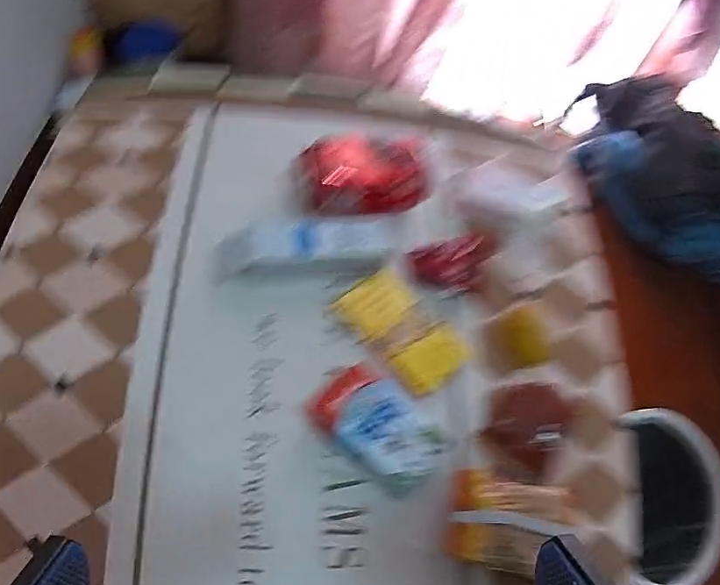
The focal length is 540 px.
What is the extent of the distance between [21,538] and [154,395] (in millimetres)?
134

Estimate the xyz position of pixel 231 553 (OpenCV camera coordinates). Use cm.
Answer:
(-7.7, 15.7, 29.2)

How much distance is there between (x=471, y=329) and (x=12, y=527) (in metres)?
0.362

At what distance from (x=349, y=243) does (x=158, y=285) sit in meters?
0.150

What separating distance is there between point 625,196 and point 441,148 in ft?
2.668

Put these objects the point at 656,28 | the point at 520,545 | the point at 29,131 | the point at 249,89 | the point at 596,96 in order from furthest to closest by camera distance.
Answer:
the point at 596,96
the point at 656,28
the point at 29,131
the point at 249,89
the point at 520,545

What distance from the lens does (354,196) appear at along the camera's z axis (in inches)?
17.48

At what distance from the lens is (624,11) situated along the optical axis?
1.029m

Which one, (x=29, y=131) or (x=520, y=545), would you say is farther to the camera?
(x=29, y=131)

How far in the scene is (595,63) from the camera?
3.877 ft

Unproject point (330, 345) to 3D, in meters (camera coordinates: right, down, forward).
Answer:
(-0.021, 0.038, 0.385)

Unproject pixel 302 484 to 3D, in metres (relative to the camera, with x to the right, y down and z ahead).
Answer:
(-0.036, 0.121, 0.326)

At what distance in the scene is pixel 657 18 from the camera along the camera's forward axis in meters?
1.024

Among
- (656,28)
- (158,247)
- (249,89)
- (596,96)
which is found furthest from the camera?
(596,96)

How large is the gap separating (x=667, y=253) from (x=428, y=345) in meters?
1.027

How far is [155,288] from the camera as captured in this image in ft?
1.257

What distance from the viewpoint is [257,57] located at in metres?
1.095

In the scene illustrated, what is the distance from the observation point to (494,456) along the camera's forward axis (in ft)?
1.191

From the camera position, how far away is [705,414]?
38.83 inches

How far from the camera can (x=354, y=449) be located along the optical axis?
34.1 cm

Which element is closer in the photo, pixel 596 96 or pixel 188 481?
pixel 188 481

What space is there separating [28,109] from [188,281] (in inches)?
29.99

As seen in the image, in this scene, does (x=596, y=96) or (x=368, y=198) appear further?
(x=596, y=96)
